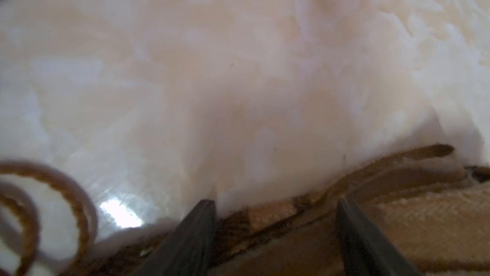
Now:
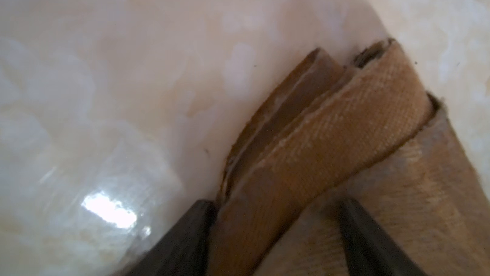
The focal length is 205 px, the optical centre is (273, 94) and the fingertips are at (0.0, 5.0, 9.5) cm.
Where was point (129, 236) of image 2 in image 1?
out of view
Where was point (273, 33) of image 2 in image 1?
[295, 118]
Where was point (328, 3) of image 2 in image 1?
[350, 87]
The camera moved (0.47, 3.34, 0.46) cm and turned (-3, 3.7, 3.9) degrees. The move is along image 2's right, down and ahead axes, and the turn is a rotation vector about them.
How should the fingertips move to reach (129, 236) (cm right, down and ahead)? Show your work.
Match in image 1: out of view, so can't triangulate
Estimated depth ≈ 8.6 cm
Right of the camera ≈ -6.1 cm
Down from the camera ≈ 5.6 cm
Offset = (right, down, depth) − fingertips = (-6.1, 5.6, 8.6) − (0.0, 5.0, 9.5) = (-6.1, 0.6, -0.9) cm
Would the fingertips close on that exact spot? no
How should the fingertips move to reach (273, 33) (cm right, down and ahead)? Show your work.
Match in image 1: (295, 118)
Lens distortion: small
Corrected for the turn = (295, 118) rotated by (3, -3.7, -3.9) degrees = (283, 106)
Shift in y = 106 − 33 = 73 px
Pixels from centre = 106 − 94 = 12 px
Depth = (focal length × move down − pixels from centre × move ahead) ÷ shift = (205 × 3.34 − 12 × 0.46) ÷ 73 = (684.7 − 5.52) ÷ 73 = 679.18 ÷ 73 = 9.3 cm
Right of the camera ≈ 0.0 cm
Down from the camera ≈ -2.6 cm
Offset = (right, down, depth) − fingertips = (0.0, -2.6, 9.3) − (0.0, 5.0, 9.5) = (0.0, -7.6, -0.2) cm
Would the fingertips close on that exact spot? no
